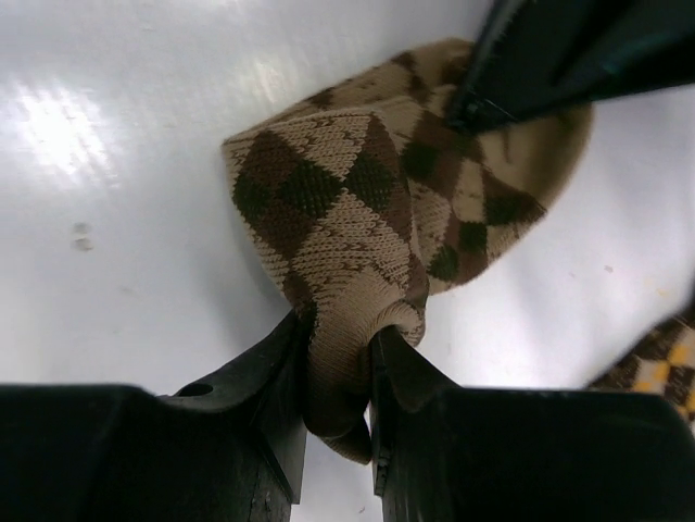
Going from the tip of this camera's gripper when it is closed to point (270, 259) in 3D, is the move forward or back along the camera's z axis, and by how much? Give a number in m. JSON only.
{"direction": "back", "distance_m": 0.033}

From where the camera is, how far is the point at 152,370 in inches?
5.89

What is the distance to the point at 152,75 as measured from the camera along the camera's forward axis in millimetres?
128

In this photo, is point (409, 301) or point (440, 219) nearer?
point (409, 301)

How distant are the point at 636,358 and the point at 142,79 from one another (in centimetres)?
25.3

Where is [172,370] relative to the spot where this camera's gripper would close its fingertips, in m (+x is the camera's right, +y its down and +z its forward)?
(-0.061, 0.021, 0.003)

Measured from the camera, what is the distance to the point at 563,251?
0.196 meters

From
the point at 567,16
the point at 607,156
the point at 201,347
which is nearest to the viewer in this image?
the point at 567,16

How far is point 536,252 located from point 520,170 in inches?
1.95

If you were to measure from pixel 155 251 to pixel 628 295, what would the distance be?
0.722 feet

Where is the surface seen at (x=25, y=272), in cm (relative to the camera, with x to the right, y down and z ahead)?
(-10.2, 0.4, 13.0)

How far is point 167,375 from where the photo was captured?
0.498 ft

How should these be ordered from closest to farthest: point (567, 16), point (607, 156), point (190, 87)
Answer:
point (567, 16), point (190, 87), point (607, 156)

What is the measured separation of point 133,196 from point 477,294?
138 mm

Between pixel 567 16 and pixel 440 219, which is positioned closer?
pixel 567 16

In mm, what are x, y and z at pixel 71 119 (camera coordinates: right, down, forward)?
(-84, -41, 124)

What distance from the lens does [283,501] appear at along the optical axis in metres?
0.062

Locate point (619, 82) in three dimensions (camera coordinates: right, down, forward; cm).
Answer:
(7.5, -5.0, 12.0)

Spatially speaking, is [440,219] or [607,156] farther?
[607,156]

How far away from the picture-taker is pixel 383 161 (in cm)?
11.7

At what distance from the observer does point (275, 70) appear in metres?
0.139

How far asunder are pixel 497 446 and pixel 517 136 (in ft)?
0.487

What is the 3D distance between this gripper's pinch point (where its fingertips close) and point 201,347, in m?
0.052

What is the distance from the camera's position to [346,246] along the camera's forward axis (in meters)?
0.110

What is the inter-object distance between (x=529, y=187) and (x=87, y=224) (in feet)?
0.494

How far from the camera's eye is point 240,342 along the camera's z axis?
0.516 feet

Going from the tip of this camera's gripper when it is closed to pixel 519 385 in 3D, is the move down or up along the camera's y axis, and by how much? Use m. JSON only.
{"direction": "down", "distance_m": 0.043}
